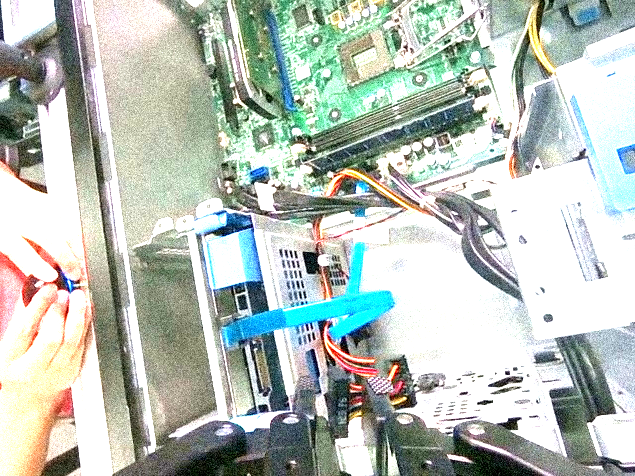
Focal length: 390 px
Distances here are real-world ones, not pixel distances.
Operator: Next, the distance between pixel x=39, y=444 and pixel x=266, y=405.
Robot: Measured point to point, pixel x=39, y=444 and pixel x=266, y=405 are 19.4in apart.
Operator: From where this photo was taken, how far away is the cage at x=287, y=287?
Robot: The distance between the lens and the cage at x=287, y=287 is 9.1in.
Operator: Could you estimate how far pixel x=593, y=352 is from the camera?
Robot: The camera sees pixel x=593, y=352 at a depth of 6.1in.
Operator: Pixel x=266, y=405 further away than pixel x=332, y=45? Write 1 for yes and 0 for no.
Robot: 0
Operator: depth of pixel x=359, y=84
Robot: The distance between the lens and pixel x=359, y=84 is 13.3in.
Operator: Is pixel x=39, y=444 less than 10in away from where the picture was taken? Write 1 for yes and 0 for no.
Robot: 0
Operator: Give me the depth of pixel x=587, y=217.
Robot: Looking through the camera, pixel x=587, y=217 is about 5.6in away.
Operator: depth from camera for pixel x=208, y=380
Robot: From where the picture was taken, pixel x=208, y=380 is about 11.2in away.
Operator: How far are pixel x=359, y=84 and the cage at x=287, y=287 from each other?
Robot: distance from pixel x=359, y=84 to the cage at x=287, y=287 is roughly 8.0in
